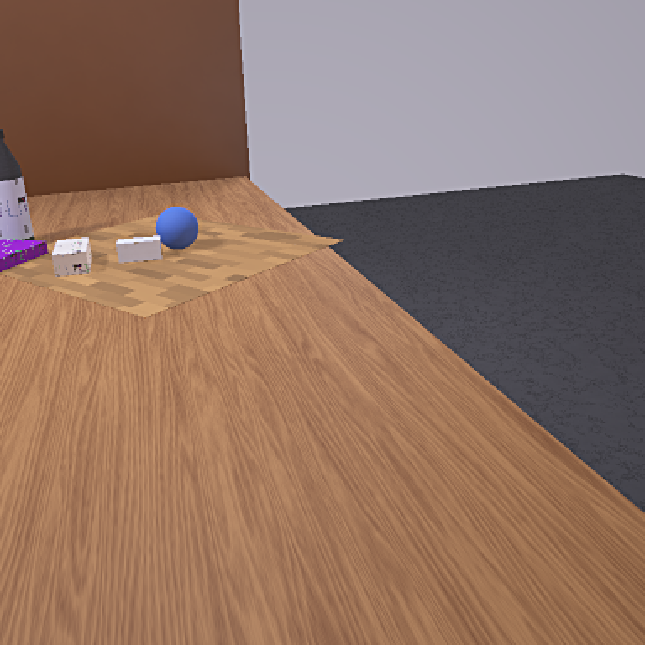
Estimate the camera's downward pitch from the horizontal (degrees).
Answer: 22 degrees.
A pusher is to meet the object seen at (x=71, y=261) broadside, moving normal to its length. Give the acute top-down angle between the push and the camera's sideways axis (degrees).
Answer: 16 degrees.
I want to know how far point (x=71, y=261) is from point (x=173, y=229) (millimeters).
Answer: 161 millimeters.
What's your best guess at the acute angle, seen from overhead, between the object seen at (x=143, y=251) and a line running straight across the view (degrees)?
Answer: 12 degrees.
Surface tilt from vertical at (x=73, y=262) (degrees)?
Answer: 1 degree.
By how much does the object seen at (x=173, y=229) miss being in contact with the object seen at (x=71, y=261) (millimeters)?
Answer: 103 millimeters.
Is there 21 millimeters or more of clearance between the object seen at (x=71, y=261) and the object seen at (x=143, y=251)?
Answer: Yes.
